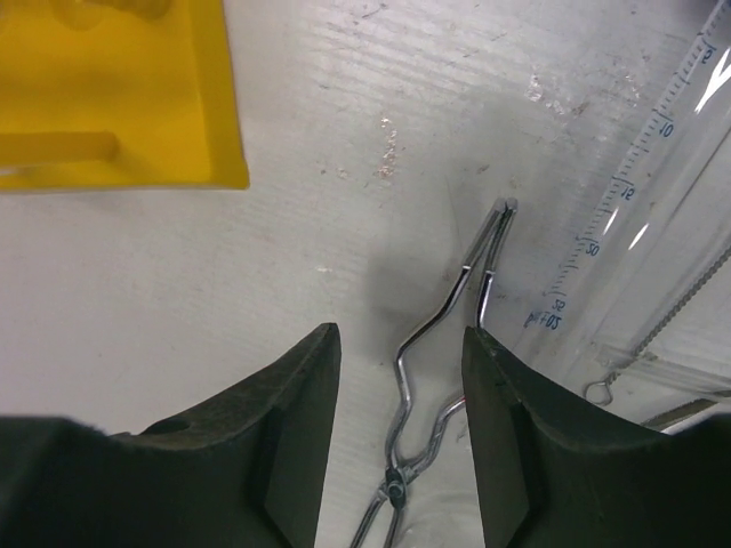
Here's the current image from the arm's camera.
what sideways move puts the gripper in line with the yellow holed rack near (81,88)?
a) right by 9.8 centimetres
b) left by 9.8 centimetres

b) left by 9.8 centimetres

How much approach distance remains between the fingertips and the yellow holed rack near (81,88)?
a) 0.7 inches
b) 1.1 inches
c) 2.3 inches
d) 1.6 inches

c) 2.3 inches

